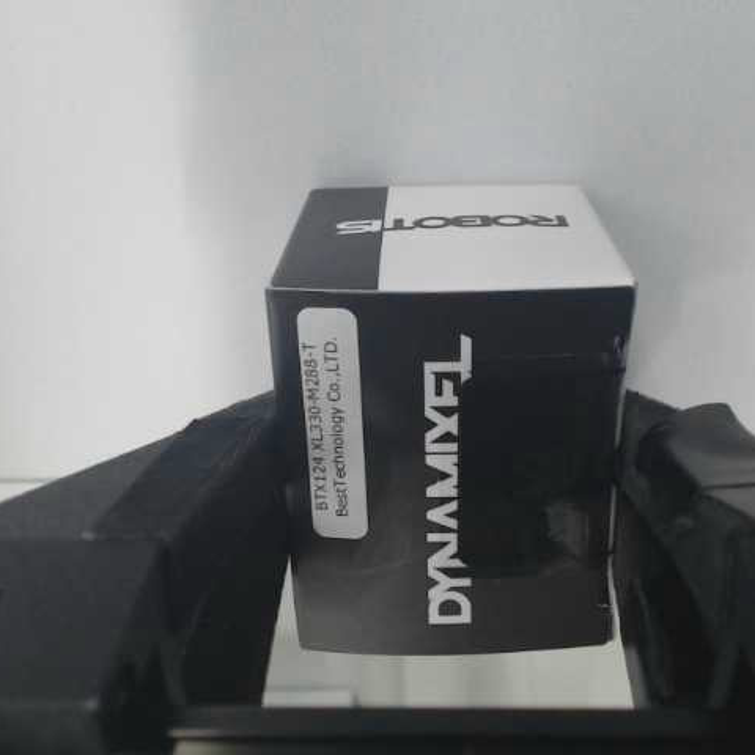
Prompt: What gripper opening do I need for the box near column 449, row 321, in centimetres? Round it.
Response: Approximately 4 centimetres

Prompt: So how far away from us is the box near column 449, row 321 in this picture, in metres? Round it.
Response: Approximately 0.12 metres

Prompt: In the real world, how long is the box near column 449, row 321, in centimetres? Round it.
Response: Approximately 7 centimetres

